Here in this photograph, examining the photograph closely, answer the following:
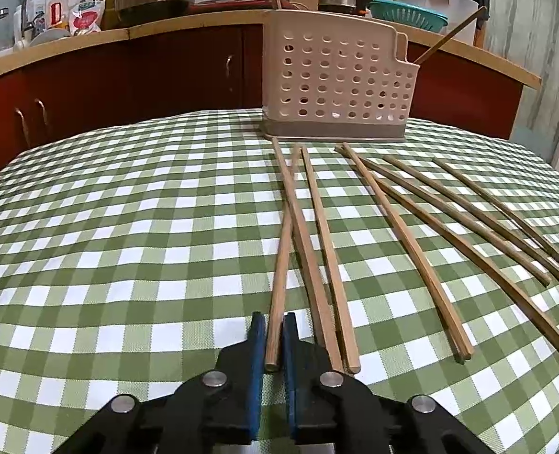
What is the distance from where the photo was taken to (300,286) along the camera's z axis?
0.151 m

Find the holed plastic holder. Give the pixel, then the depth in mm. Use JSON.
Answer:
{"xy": [337, 84], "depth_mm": 289}

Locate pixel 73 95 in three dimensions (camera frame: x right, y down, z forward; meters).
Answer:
(-0.493, -0.332, 0.536)

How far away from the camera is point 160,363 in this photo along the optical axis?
11.0cm

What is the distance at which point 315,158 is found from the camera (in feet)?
0.938

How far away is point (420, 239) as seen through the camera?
0.618 ft

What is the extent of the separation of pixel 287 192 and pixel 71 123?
0.650 meters

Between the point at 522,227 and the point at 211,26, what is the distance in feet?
2.528

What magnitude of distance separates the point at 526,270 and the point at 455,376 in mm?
128

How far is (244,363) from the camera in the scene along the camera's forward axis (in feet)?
0.269

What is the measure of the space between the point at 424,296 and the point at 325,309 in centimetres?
5.9

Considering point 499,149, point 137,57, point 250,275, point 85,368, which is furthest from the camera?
point 137,57

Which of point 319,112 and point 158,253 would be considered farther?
point 319,112

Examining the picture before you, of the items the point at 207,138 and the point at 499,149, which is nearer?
the point at 207,138

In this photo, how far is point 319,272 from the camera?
0.156 meters

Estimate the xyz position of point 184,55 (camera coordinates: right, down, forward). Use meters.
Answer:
(-0.253, -0.474, 0.679)

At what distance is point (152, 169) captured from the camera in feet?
0.852

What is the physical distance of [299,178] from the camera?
249 millimetres
